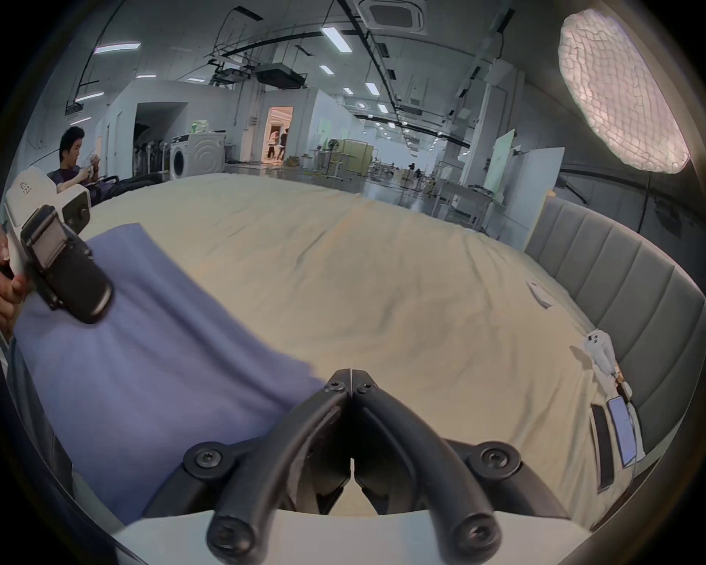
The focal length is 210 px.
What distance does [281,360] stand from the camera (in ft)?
0.559

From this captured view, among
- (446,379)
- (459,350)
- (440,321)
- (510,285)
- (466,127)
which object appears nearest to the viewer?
(446,379)

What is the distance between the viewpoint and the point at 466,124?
16.217ft

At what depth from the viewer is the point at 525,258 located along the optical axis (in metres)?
0.741

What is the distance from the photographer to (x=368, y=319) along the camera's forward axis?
243mm

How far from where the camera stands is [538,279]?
0.555m

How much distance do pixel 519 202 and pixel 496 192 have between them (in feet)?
1.819

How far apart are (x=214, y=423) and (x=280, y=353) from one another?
8.7cm

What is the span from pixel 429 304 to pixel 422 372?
0.127 m

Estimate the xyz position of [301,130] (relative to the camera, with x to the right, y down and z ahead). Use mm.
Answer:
(-1703, -5035, 5562)

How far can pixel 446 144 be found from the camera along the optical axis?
547.8cm

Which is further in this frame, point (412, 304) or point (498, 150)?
point (498, 150)

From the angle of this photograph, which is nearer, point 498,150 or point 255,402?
point 255,402

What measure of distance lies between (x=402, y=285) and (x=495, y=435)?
0.800ft

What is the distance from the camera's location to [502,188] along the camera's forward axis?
9.095ft

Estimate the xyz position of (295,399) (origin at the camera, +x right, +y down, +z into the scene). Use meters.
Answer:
(-0.044, 0.090, 0.142)

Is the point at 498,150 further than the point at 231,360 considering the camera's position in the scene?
Yes

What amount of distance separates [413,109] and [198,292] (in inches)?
328.96

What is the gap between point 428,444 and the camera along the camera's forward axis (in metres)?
0.049

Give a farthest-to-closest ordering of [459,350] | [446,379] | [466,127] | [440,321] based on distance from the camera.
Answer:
[466,127] > [440,321] > [459,350] > [446,379]

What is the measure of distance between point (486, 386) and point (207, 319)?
311 millimetres

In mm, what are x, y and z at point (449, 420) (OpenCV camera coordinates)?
(87, 124, 150)

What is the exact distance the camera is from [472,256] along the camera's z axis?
0.545 metres
